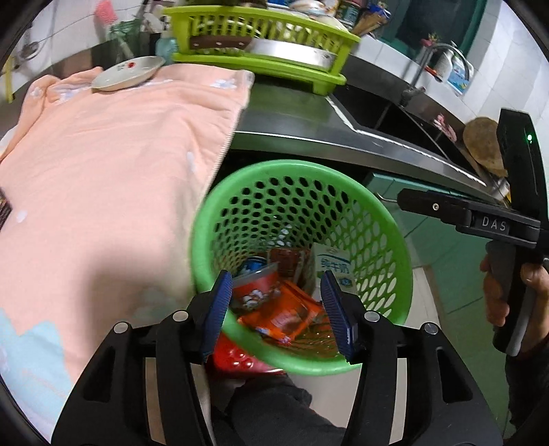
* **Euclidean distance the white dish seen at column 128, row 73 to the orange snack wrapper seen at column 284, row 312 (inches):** 23.1
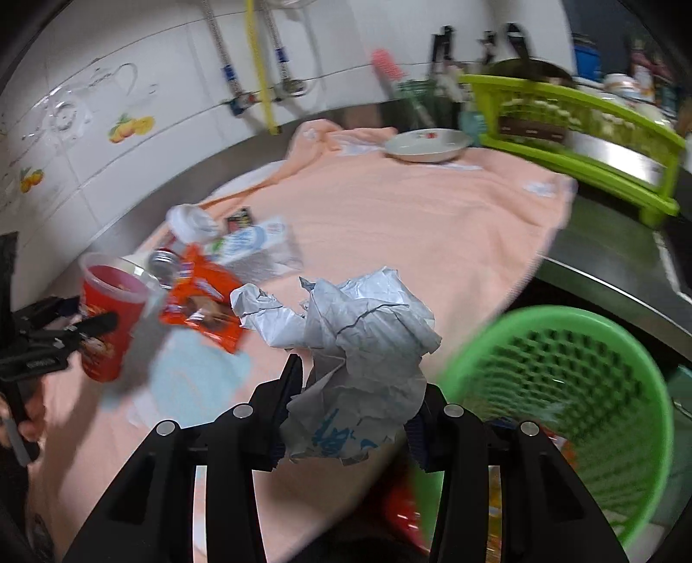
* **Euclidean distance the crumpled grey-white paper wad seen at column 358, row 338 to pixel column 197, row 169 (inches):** 21.4
